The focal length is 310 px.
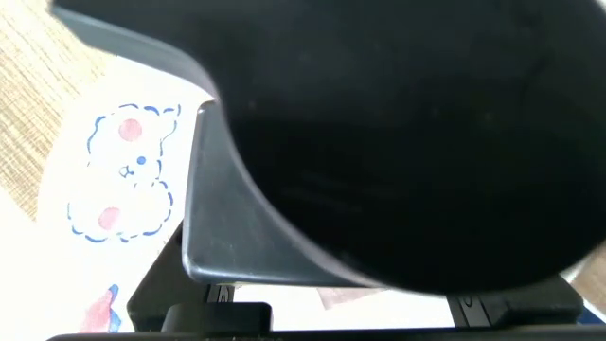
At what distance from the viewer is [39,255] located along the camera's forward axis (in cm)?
19.4

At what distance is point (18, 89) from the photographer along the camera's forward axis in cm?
21.1

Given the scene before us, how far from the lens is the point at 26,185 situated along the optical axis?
0.657ft

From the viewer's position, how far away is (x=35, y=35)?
0.712 feet

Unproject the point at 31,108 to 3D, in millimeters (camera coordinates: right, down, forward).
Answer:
(-183, -41, 209)

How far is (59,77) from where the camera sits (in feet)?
0.698

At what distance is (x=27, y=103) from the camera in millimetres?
209

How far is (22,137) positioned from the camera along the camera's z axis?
20.5 centimetres

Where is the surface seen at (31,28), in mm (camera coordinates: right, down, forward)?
(-190, -99, 218)

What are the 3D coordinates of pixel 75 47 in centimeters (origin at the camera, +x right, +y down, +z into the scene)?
(-15.9, -8.6, 21.6)

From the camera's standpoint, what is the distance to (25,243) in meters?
0.195

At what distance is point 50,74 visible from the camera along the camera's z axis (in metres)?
0.213
